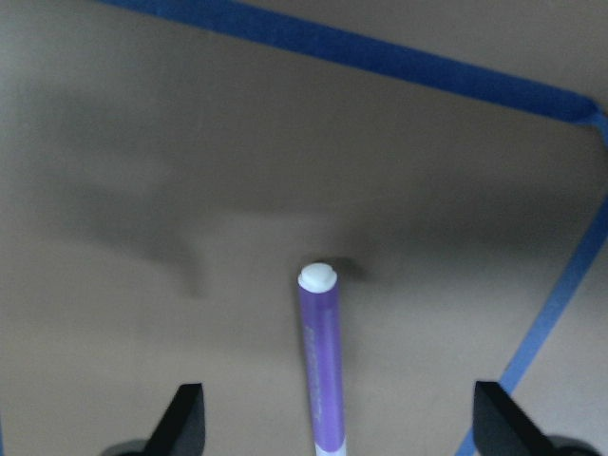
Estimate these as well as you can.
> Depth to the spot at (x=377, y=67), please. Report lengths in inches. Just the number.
5.7
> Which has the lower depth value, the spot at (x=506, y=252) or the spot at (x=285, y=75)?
spot at (x=285, y=75)
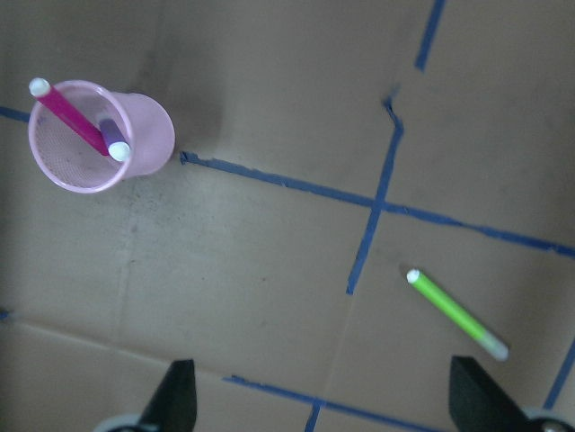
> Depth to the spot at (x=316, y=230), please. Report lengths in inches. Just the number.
16.9
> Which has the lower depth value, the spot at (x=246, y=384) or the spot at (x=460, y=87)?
spot at (x=460, y=87)
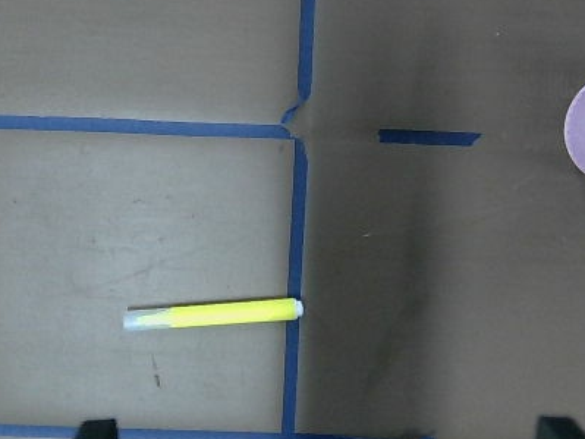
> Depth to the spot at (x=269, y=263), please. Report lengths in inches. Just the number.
20.0
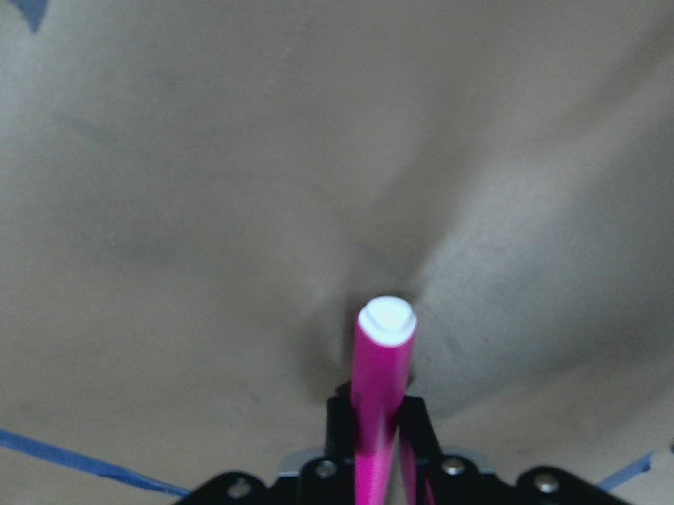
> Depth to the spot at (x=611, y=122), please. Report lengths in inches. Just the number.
4.2
